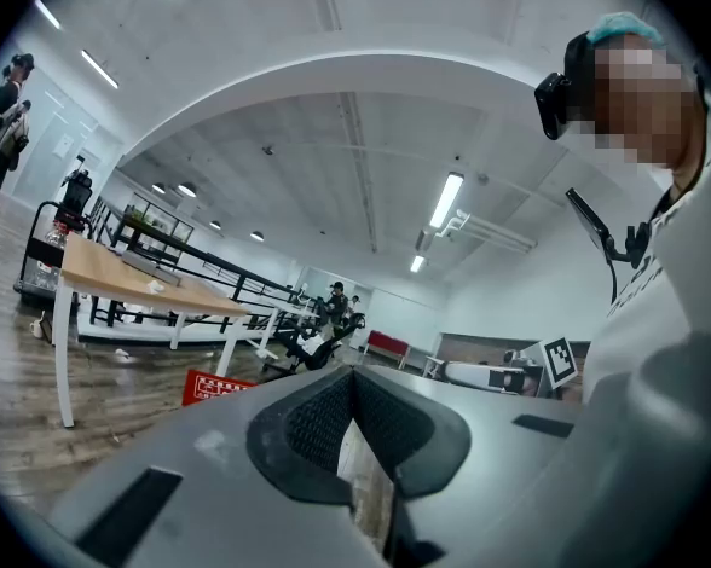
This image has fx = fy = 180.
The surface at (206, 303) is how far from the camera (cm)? That's 91.1 cm.
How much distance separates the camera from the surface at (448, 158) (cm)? I'd say 210.6 cm.
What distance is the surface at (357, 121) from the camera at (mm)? The camera is 1963 mm from the surface at (357, 121).
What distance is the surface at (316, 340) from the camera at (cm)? Maybe 185.6 cm.
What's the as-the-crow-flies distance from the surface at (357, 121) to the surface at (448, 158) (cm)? Somewhere around 135.4 cm.
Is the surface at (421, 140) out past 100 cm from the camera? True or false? true
